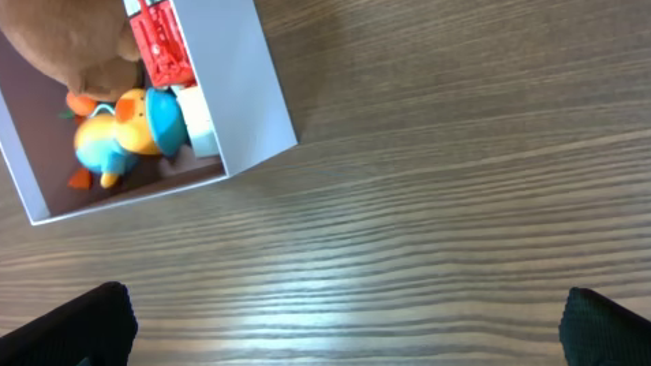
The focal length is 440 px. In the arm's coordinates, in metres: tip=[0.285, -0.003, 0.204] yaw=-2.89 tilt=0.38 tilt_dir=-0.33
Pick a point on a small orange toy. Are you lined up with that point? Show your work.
Small orange toy: pixel (82, 104)
Spot straight below the gripper: (451, 129)
Gap right in the image ~ -0.277 m
Gap up in the image ~ 0.008 m
Image right, in the arm's axes = (cos(yaw), sin(yaw)) = (cos(-2.89), sin(-2.89)) = (-0.969, -0.249)
Image up, in the arm's axes = (-sin(yaw), cos(yaw)) = (0.249, -0.969)
Move = gap right * image right + gap up * image up = -0.277 * (-0.969, -0.249) + 0.008 * (0.249, -0.969) = (0.270, 0.061) m
Goal = tip + move = (0.285, -0.003) + (0.270, 0.061) = (0.555, 0.058) m
Length of the move = sqrt(0.270**2 + 0.061**2) = 0.277 m
Lined up (within 0.02 m)? 0.277 >= 0.02, so no
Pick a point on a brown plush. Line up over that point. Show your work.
Brown plush: pixel (58, 2)
Spot straight below the gripper: (451, 129)
Gap right in the image ~ -0.243 m
Gap up in the image ~ 0.081 m
Image right, in the arm's axes = (cos(yaw), sin(yaw)) = (cos(-2.89), sin(-2.89)) = (-0.969, -0.249)
Image up, in the arm's axes = (-sin(yaw), cos(yaw)) = (0.249, -0.969)
Move = gap right * image right + gap up * image up = -0.243 * (-0.969, -0.249) + 0.081 * (0.249, -0.969) = (0.256, -0.018) m
Goal = tip + move = (0.285, -0.003) + (0.256, -0.018) = (0.541, -0.021) m
Length of the move = sqrt(0.256**2 + (-0.018)**2) = 0.257 m
Lined up before the move (within 0.02 m)? 0.257 >= 0.02, so no
